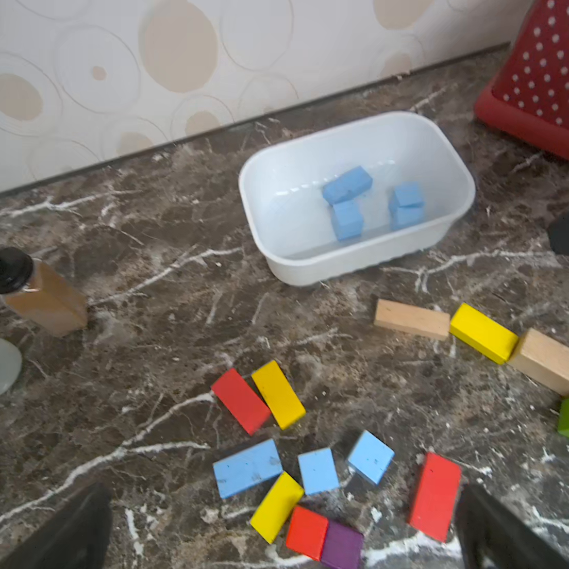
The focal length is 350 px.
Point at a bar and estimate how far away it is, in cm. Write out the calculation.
Pixel: (246, 468)
Edge pixels: (216, 482), (278, 455)
Size in the image = √((278 − 216)² + (482 − 455)²) = 68 px
Real size ≈ 6.0 cm
Distance = focal length × real size / size in the image = 350 × 6.0 / 68 = 30.9 cm
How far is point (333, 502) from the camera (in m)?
0.314
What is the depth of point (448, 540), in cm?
29.5
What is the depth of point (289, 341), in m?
0.382
